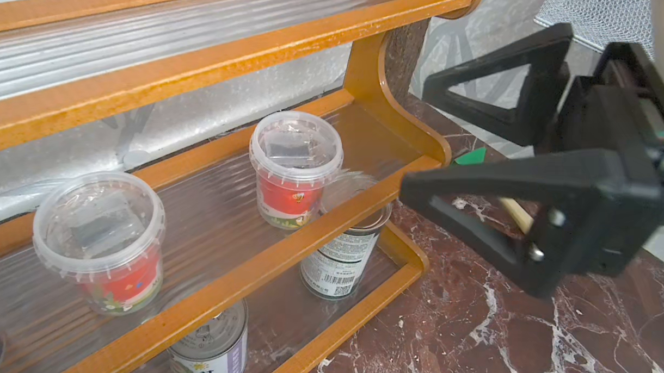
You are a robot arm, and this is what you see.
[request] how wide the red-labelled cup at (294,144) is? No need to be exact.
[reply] 6 centimetres
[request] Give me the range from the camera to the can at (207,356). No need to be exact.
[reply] 29 centimetres
